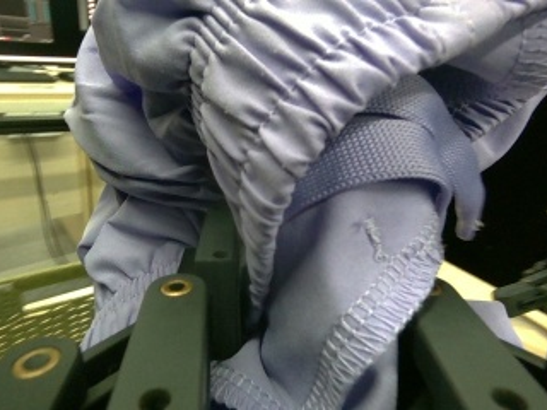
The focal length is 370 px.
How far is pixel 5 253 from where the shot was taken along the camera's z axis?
123.4cm

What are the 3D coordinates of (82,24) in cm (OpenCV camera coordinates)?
(-87.3, -82.6, 162.4)

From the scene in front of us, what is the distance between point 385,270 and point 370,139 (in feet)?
0.08

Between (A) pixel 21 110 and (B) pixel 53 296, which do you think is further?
(A) pixel 21 110

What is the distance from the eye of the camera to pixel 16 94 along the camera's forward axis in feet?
3.81

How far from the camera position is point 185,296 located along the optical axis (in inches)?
2.72

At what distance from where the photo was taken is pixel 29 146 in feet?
3.87

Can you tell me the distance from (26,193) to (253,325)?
1426 millimetres

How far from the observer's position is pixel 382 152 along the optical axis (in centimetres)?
6.7

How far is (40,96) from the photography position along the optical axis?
1.20m

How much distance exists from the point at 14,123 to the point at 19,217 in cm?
39.4

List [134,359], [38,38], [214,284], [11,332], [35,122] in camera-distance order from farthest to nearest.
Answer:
1. [38,38]
2. [35,122]
3. [11,332]
4. [214,284]
5. [134,359]

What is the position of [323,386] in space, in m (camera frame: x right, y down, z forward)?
(0.009, 0.033, 0.067)

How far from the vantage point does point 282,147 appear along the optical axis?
0.06m

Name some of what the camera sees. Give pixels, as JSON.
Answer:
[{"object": "elastic waistband", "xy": [293, 128]}]

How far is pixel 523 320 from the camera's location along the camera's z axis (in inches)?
24.16

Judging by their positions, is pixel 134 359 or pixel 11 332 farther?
pixel 11 332
